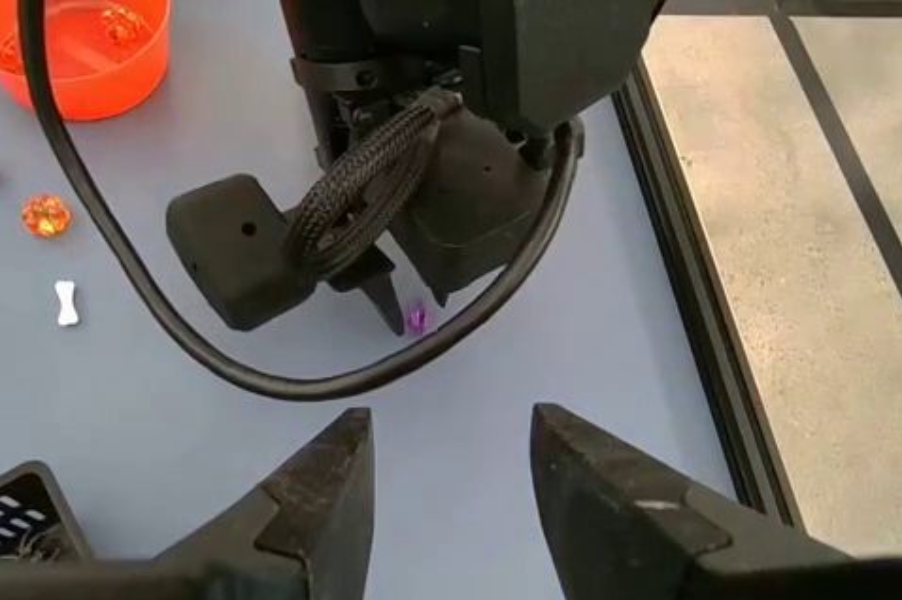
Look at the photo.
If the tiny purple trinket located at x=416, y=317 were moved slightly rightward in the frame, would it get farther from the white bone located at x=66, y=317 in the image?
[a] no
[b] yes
b

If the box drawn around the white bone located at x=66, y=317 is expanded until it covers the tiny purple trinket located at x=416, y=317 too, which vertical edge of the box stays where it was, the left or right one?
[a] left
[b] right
a

